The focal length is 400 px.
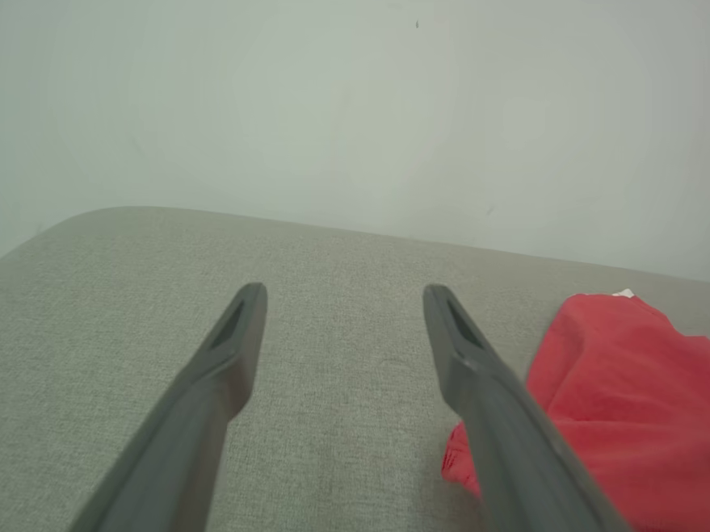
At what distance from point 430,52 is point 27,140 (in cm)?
64.7

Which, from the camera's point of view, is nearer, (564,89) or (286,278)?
(286,278)

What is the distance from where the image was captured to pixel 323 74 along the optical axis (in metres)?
0.578

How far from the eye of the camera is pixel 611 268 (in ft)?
1.713

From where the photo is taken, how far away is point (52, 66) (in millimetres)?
554

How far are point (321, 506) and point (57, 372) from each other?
0.607ft

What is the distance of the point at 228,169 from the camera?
24.86 inches

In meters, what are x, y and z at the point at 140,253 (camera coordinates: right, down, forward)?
(-0.209, -0.013, 0.368)

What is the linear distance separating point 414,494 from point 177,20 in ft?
2.105

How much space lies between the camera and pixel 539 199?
0.674 metres

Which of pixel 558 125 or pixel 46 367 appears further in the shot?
pixel 558 125

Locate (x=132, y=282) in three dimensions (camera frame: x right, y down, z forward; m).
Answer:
(-0.191, 0.014, 0.321)

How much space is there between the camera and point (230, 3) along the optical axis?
535 millimetres

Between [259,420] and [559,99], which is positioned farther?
[559,99]

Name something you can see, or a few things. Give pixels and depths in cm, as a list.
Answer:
- garment (654, 413): 23.3 cm

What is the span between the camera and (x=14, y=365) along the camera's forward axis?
230 mm

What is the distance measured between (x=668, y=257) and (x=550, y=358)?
0.615m

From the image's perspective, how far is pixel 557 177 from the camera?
658 millimetres
